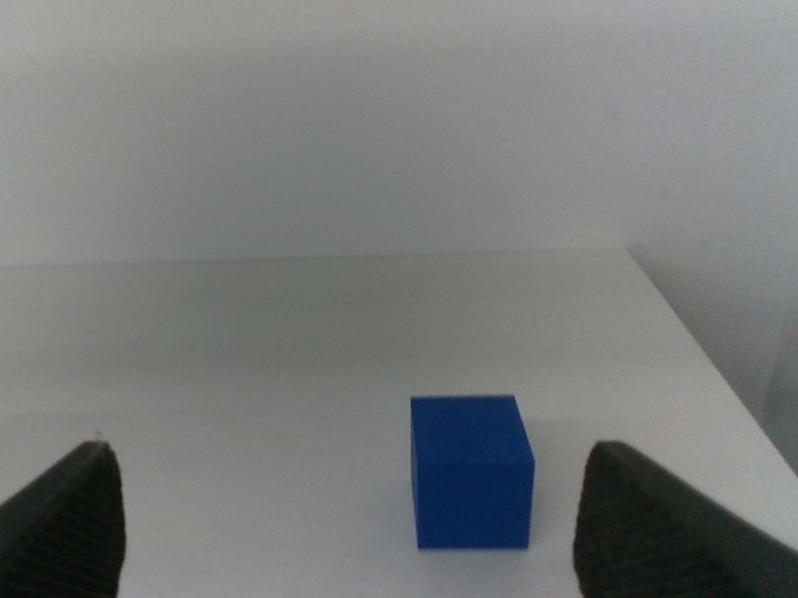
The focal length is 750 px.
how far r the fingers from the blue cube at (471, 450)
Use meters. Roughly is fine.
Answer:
Distance is 0.22 meters.
